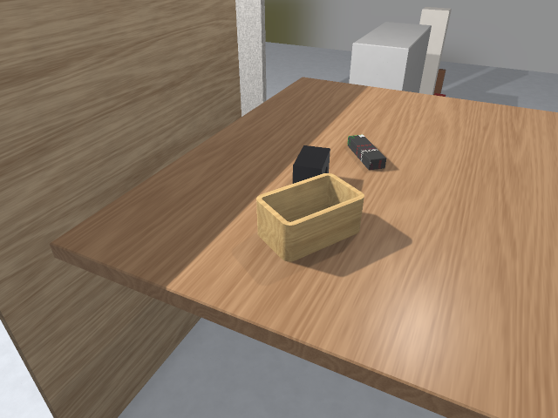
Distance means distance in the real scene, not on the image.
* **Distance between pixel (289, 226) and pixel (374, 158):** 31.7 cm
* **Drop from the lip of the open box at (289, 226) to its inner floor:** 5.4 cm
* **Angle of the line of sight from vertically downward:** 56°
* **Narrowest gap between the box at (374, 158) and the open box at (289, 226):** 15.1 cm
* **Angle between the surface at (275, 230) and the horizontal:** 90°
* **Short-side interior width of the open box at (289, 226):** 7.2 cm
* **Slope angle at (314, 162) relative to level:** 0°
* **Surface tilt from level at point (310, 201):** 90°
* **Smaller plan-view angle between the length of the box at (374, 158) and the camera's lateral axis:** 77°
